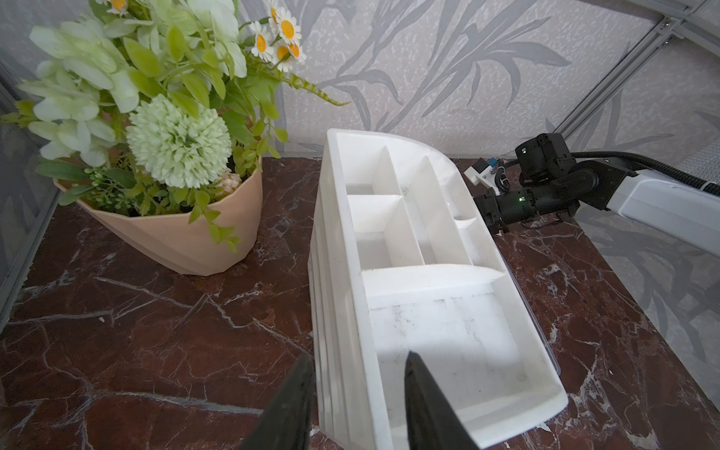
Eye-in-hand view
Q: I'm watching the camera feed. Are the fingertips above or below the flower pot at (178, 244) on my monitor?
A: below
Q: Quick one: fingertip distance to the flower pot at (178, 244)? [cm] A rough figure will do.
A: 28
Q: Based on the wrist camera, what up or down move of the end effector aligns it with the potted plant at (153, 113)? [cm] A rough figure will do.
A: up: 7
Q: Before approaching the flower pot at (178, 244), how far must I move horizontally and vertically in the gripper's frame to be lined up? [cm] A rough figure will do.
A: left: 20; down: 6
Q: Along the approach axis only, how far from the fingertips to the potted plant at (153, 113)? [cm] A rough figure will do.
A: 12
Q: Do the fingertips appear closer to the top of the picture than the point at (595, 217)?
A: no
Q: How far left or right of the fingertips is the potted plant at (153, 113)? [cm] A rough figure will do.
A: left: 14
